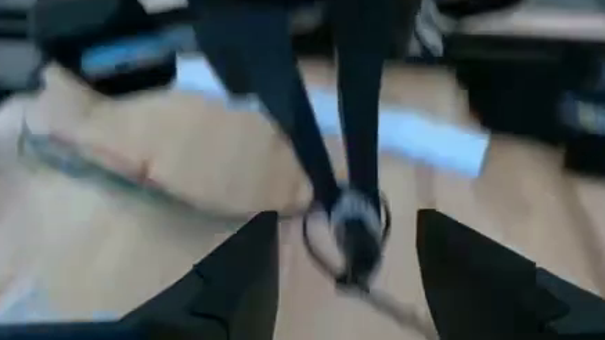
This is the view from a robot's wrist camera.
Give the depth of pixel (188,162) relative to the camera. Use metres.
0.386
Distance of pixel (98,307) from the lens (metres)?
0.277
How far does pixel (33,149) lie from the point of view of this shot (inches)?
15.8
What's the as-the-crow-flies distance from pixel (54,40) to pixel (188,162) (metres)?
0.250
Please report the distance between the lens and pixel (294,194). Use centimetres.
35.5
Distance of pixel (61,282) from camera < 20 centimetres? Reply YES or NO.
NO
